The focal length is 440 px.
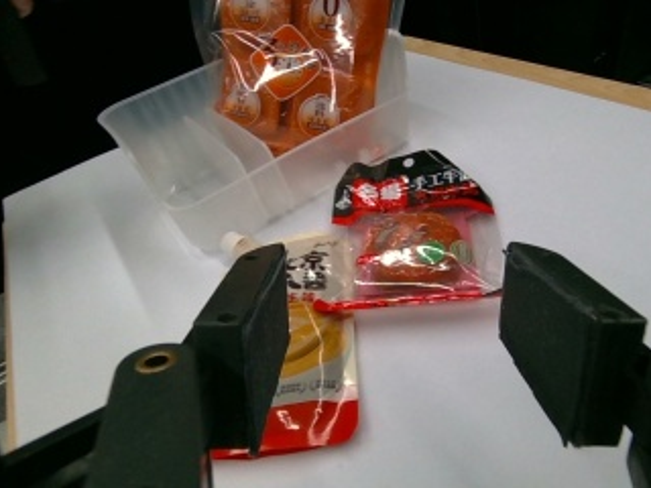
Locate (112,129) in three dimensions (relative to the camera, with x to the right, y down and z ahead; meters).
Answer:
(-0.171, -0.093, 0.368)

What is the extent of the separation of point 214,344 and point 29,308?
35.8 centimetres

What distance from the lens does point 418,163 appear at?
33.7cm

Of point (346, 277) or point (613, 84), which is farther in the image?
point (613, 84)

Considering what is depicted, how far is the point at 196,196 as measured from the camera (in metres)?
0.421

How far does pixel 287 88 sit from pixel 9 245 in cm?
30.7

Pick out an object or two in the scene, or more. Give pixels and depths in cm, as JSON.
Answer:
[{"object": "pouch", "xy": [308, 344], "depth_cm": 24.3}, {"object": "snack packet", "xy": [416, 245], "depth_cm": 26.9}]

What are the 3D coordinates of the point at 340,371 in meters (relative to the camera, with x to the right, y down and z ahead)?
(0.008, 0.067, 0.233)

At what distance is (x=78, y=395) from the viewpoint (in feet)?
0.917

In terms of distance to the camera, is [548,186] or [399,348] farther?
[548,186]

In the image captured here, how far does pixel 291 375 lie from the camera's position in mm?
233

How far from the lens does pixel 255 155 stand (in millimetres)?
348

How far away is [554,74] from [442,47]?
0.607 ft

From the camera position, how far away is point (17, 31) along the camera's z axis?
1.168 feet

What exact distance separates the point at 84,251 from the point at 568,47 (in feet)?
5.363

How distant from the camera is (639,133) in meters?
0.332

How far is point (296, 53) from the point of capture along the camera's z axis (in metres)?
0.371

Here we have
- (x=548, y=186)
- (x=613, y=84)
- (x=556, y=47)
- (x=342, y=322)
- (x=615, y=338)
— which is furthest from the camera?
(x=556, y=47)
